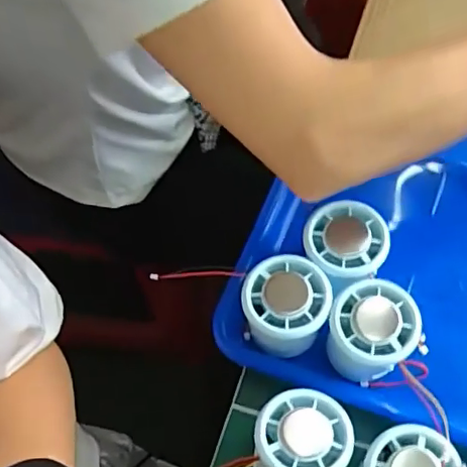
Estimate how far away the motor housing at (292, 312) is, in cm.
37.8
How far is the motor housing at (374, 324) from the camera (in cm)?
37.6
